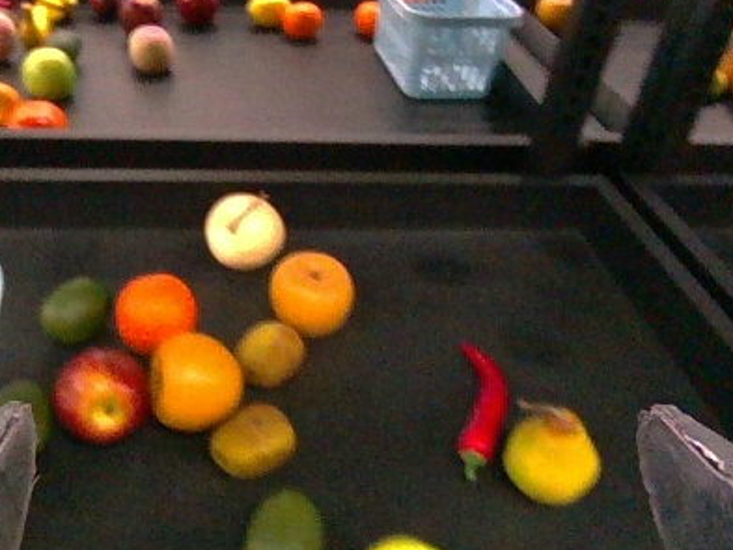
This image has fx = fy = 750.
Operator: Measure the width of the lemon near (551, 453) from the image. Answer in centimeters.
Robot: Maybe 8.0 centimeters.
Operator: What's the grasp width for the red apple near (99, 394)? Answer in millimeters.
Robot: Around 80 millimeters across.
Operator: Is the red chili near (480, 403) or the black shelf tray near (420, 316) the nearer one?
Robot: The red chili.
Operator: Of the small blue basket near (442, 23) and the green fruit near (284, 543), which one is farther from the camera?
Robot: That would be the small blue basket.
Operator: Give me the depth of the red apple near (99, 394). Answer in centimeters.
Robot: Roughly 62.5 centimeters.
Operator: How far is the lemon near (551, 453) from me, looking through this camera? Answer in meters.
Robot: About 0.604 meters from the camera.
